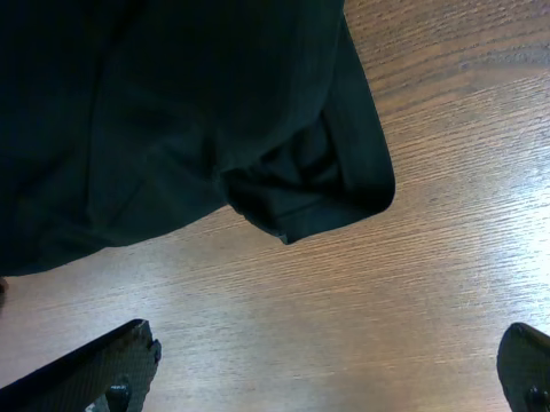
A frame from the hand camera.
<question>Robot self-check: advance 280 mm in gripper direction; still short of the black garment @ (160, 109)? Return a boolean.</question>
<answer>False</answer>
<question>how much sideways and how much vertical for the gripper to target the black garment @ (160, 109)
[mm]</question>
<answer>94 mm left, then 33 mm up</answer>
